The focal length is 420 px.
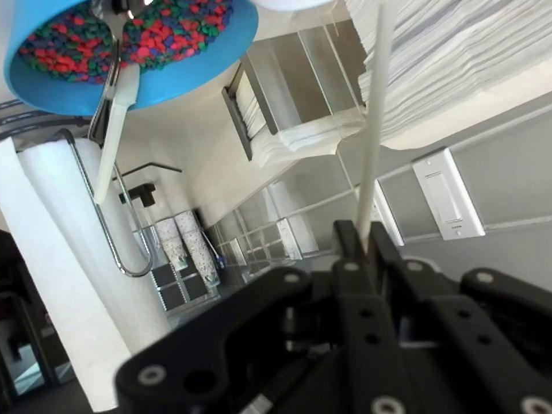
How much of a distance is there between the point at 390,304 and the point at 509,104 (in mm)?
266

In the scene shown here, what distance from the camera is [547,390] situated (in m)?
0.072

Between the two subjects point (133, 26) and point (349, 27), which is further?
point (349, 27)

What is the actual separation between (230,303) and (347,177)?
0.661 meters

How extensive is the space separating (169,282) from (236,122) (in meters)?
1.512

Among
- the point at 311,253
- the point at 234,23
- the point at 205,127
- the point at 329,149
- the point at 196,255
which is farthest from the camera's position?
the point at 196,255

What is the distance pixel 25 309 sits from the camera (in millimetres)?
5391

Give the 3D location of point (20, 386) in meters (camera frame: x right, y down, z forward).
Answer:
(-3.022, 2.128, 5.024)

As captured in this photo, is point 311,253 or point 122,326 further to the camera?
point 311,253

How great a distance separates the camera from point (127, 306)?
43.3 cm

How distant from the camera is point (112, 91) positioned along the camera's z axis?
339mm

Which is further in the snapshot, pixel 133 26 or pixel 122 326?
pixel 122 326

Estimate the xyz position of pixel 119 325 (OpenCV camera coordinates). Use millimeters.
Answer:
(-157, 119, 425)

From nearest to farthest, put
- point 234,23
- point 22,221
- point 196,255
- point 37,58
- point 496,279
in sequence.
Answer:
1. point 496,279
2. point 37,58
3. point 234,23
4. point 22,221
5. point 196,255

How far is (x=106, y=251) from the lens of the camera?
1.430 ft

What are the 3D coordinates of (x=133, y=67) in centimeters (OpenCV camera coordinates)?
(-12.0, -11.7, 35.6)

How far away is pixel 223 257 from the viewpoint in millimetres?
2016

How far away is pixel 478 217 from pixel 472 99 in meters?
0.239

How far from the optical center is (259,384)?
10.8cm

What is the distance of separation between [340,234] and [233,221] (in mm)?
1470

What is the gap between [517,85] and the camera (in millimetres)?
279

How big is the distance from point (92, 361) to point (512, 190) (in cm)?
46.7

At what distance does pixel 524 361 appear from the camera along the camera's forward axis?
0.079 metres
